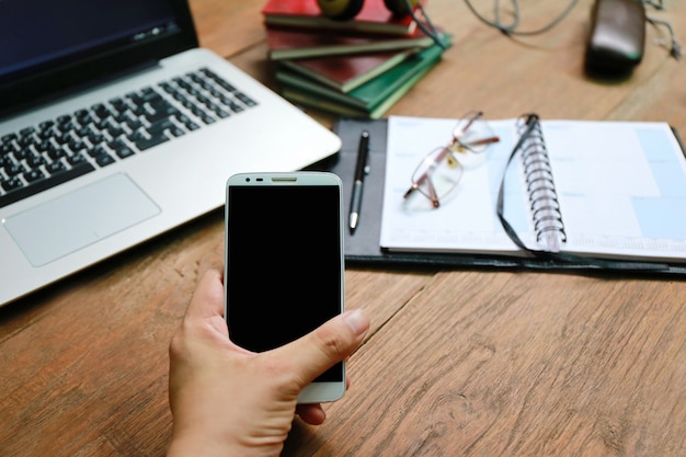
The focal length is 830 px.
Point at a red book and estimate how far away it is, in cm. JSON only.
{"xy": [336, 43], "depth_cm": 84.1}
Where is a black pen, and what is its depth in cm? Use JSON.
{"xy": [358, 179], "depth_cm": 73.0}
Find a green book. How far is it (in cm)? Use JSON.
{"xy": [364, 93], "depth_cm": 81.0}
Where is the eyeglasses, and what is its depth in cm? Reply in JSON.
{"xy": [446, 160], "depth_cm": 74.8}
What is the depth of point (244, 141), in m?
0.747
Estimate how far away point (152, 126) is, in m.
0.755
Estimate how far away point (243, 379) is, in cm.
54.0
